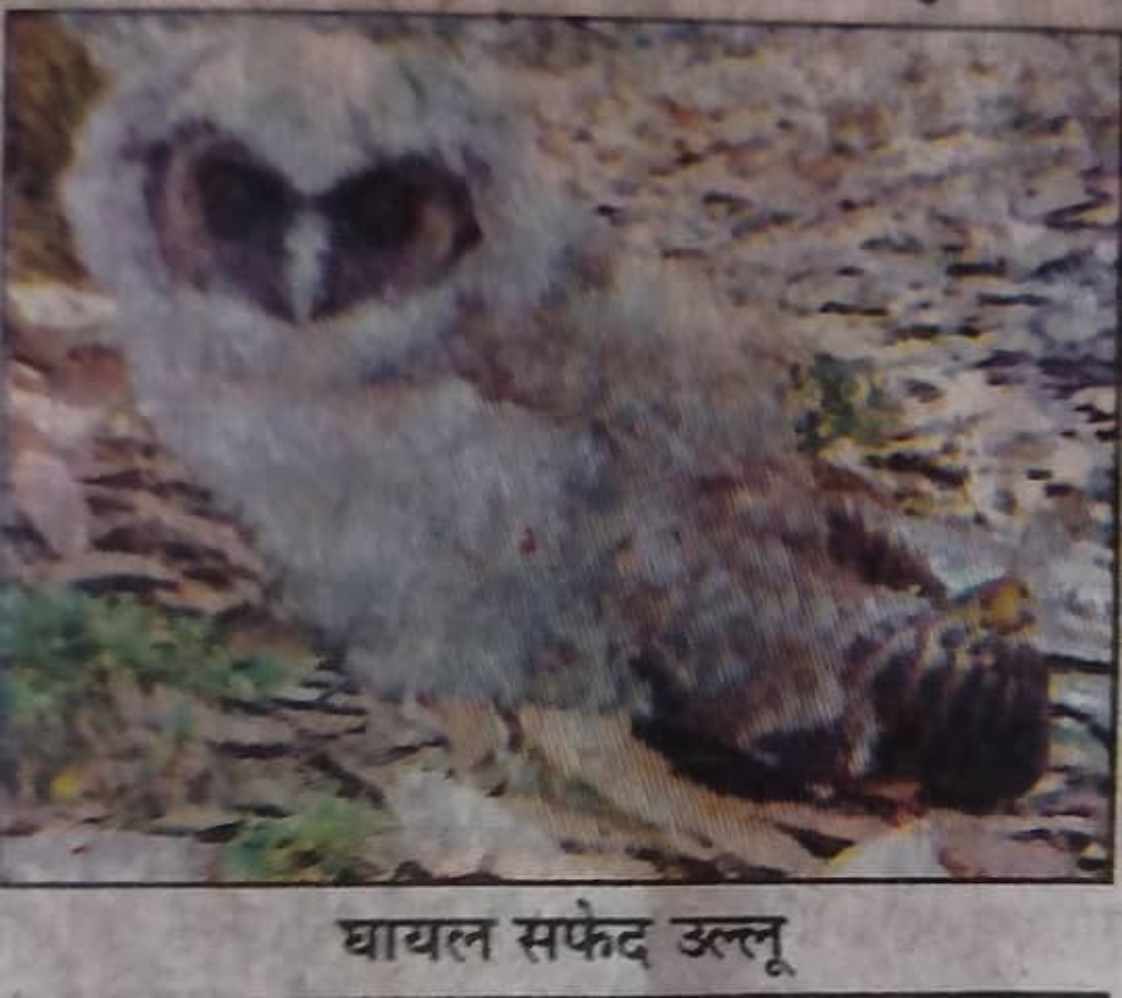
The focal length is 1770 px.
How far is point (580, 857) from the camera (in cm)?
47.8
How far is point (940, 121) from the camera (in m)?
0.489
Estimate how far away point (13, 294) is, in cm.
47.6
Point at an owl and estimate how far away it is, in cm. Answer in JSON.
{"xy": [514, 425], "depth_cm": 48.3}
